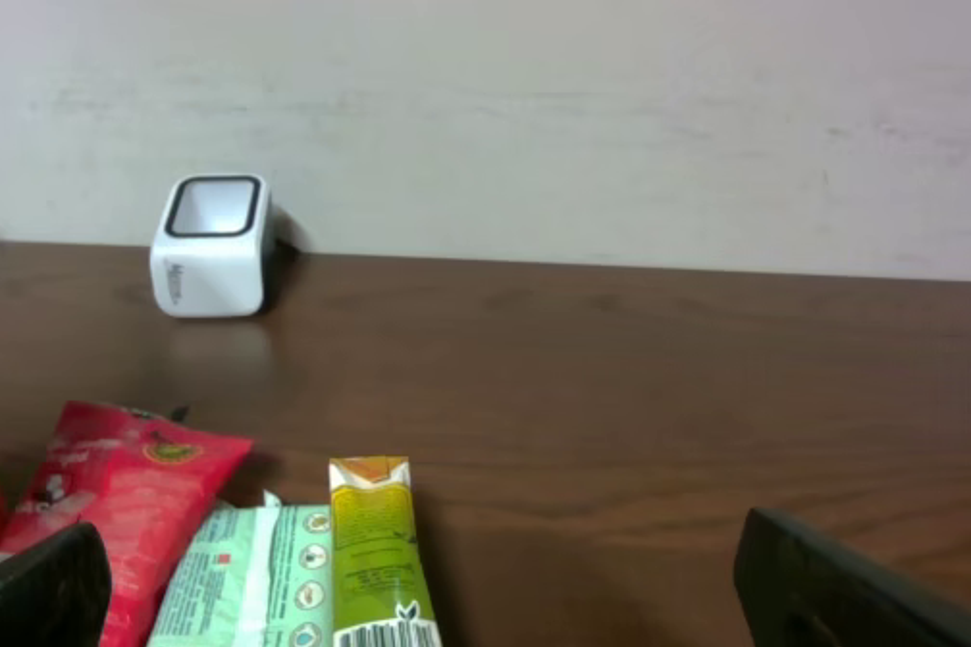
the green packet at (x=388, y=642) along-axis offset from the fingertips	7.1 cm.
left-right and up-down from the tool axis to the green packet at (x=388, y=642)	Left by 0.7 cm and down by 10.0 cm.
